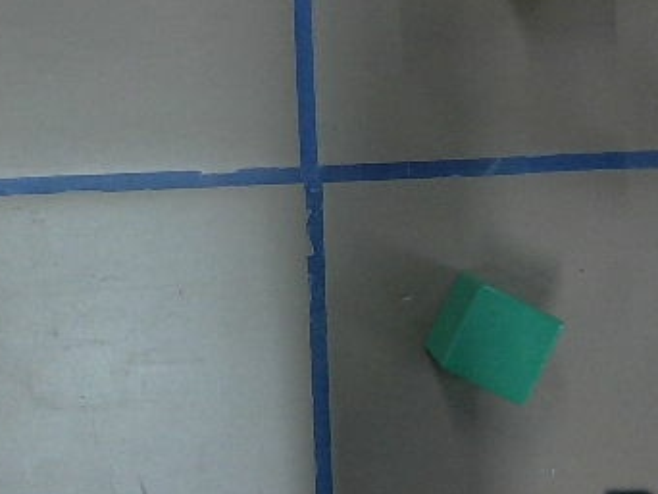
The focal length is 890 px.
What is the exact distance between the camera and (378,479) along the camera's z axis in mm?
531

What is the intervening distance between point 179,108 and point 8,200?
11.1 centimetres

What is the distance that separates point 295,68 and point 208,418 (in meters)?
0.207

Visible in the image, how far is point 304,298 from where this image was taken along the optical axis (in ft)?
1.687

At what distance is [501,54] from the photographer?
1.663ft

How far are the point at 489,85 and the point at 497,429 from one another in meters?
0.198

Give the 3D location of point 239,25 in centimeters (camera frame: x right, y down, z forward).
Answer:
(-5.0, -12.4, 49.2)

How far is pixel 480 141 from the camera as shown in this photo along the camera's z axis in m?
0.512

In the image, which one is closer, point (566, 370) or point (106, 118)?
point (106, 118)

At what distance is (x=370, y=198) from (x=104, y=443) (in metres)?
0.208

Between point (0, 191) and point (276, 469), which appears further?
point (276, 469)

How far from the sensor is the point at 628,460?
542 mm

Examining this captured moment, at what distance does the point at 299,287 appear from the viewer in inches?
20.20

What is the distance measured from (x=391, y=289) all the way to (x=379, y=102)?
107 millimetres

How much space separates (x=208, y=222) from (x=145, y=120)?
6.8 centimetres

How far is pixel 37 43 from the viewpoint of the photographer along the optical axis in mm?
483

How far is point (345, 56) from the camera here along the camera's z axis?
499mm

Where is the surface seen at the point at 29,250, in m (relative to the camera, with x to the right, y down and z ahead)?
(-0.170, 0.002, 0.497)

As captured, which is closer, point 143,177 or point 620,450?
point 143,177

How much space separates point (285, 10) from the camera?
49.3 centimetres

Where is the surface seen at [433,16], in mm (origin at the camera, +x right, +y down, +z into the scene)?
(59, -130, 501)
